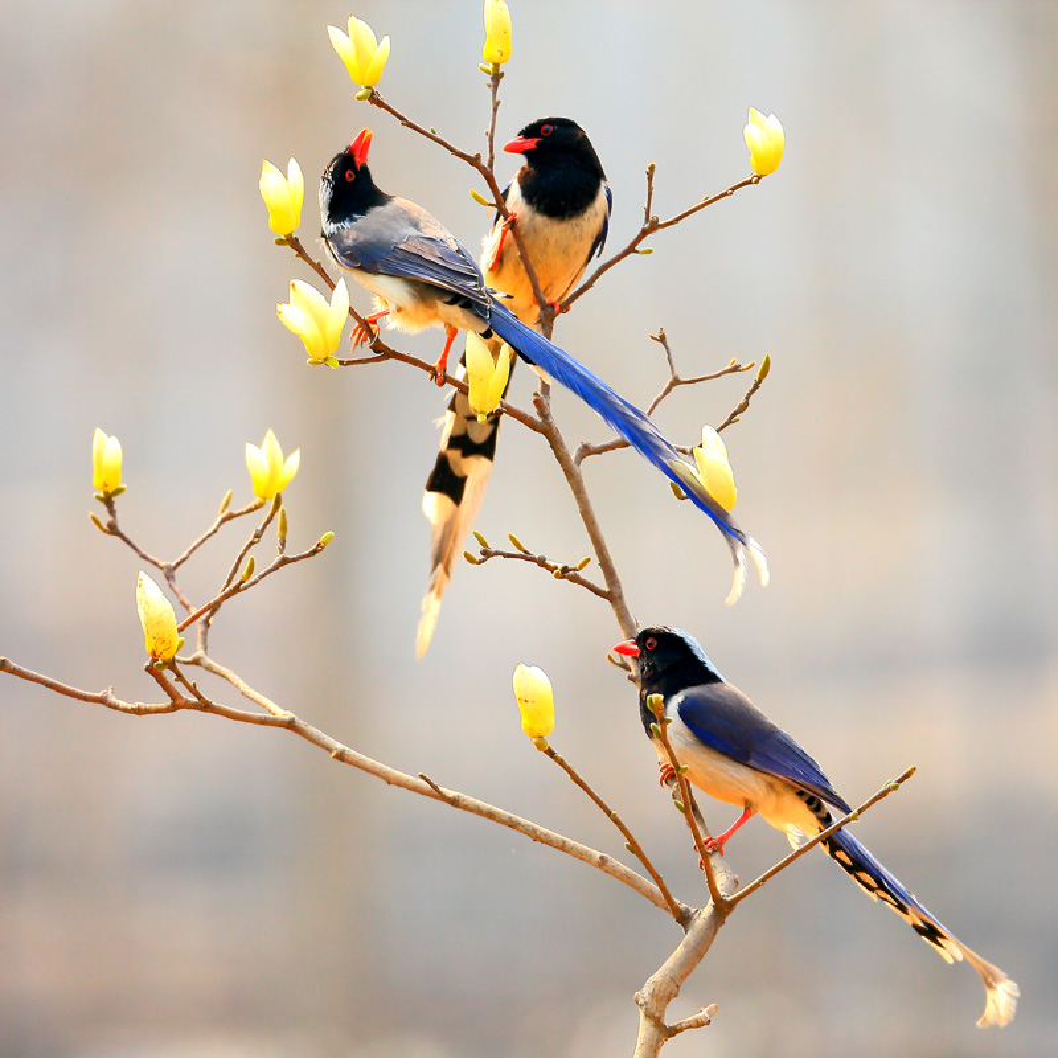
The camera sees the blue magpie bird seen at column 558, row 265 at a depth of 1.80 metres.
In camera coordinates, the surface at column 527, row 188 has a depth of 1.80 metres.
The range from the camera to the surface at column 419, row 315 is 1.49 metres.
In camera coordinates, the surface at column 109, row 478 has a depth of 1.15 metres.
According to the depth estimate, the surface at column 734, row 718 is 1.45 metres from the camera.
